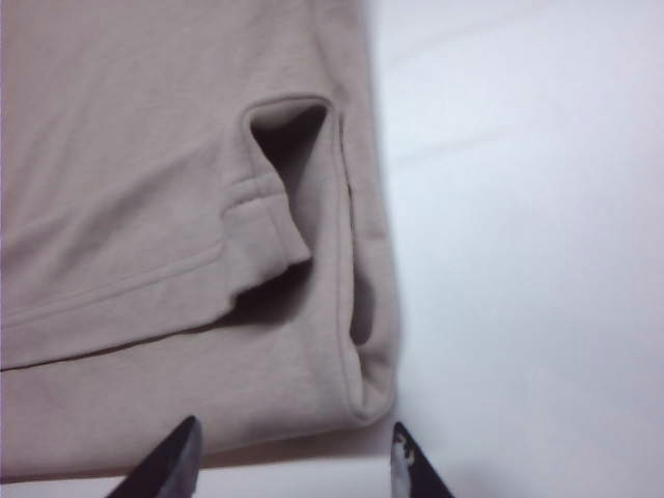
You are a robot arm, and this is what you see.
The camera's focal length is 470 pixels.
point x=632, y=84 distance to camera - 4 inches
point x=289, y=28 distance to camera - 6 inches
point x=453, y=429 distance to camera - 5 inches
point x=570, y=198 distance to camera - 4 inches
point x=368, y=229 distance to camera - 5 inches
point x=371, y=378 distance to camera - 5 inches
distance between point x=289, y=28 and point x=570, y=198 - 4 inches
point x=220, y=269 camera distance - 6 inches
